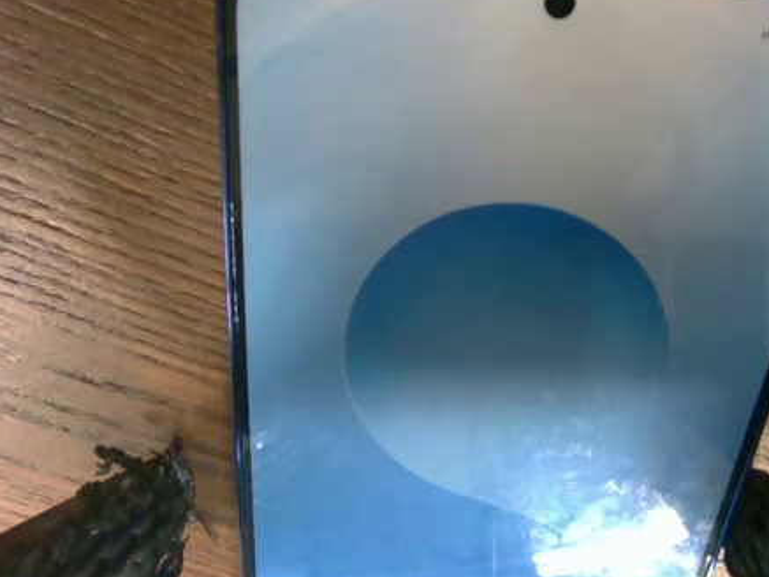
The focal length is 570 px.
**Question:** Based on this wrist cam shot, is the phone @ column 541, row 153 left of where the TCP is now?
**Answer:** Nope.

